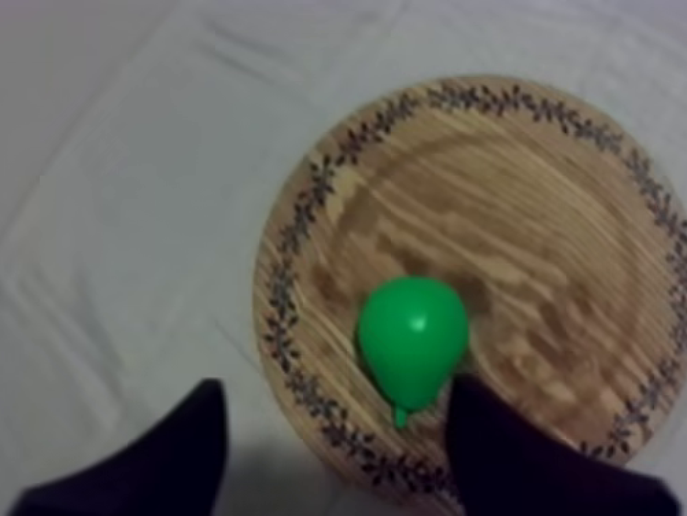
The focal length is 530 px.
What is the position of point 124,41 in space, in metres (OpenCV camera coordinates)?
(-0.220, -0.219, 0.471)

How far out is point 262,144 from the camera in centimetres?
44.5

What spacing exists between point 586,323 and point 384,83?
255 millimetres

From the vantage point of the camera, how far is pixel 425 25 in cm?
44.4

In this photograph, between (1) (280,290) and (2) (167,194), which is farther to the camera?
(2) (167,194)

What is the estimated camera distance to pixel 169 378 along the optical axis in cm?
40.4

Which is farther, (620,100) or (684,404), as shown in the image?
(620,100)

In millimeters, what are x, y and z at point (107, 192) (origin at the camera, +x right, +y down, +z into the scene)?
(-225, -63, 469)

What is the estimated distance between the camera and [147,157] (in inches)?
18.49

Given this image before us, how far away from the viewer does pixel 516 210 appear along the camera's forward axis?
14.65 inches

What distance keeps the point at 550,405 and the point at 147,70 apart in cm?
47.7

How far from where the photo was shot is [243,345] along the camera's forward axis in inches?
15.74

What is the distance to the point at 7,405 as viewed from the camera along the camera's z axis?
434 mm

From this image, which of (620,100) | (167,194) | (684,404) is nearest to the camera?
(684,404)

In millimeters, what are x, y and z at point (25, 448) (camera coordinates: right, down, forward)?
(-304, 183, 418)

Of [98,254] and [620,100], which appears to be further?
[98,254]

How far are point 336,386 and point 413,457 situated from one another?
0.247 feet

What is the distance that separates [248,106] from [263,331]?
8.14 inches

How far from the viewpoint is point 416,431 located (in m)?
0.352

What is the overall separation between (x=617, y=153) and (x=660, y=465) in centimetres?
23.2

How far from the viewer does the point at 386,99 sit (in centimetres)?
42.1

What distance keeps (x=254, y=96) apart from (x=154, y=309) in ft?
0.687

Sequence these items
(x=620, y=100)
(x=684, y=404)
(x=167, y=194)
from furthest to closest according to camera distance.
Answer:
1. (x=167, y=194)
2. (x=620, y=100)
3. (x=684, y=404)
